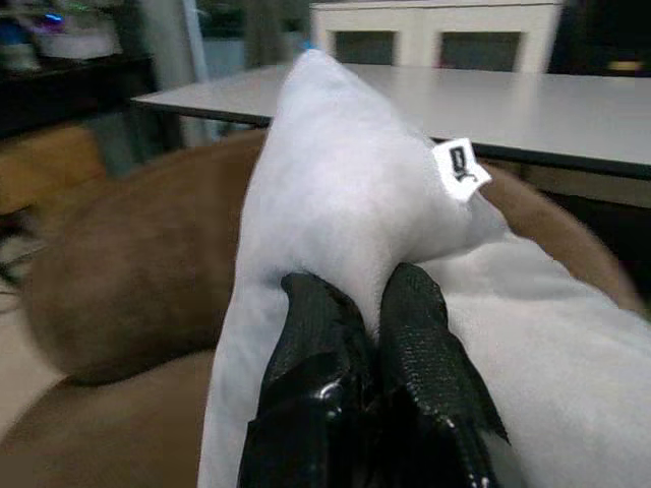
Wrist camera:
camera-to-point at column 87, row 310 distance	61.0 centimeters
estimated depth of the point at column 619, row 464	7.3 centimeters
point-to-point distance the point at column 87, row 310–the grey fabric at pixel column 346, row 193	64.2 centimeters
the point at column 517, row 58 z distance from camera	108.4 centimeters
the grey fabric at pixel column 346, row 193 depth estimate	9.0 centimeters
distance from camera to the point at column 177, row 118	97.5 centimeters
